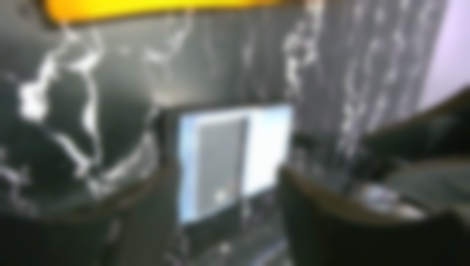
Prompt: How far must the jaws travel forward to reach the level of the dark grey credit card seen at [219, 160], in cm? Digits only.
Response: 3.5

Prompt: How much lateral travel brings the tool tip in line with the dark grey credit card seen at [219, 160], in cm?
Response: 0.8 left

